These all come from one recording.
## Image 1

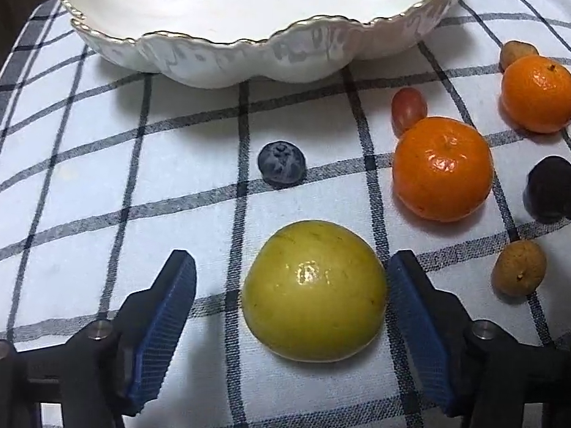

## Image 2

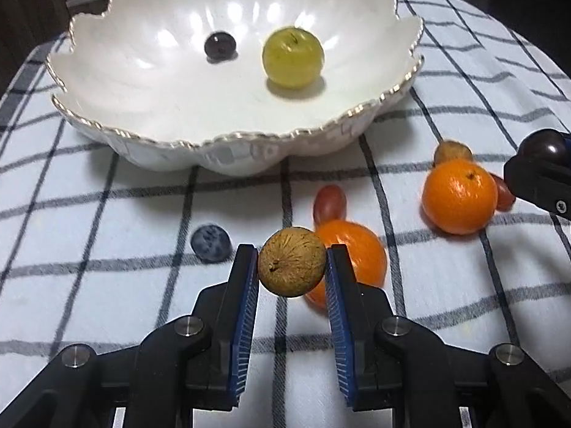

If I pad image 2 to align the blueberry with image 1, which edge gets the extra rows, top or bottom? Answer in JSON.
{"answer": "bottom"}
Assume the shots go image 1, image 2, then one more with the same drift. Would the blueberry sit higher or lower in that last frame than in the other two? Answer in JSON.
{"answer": "lower"}
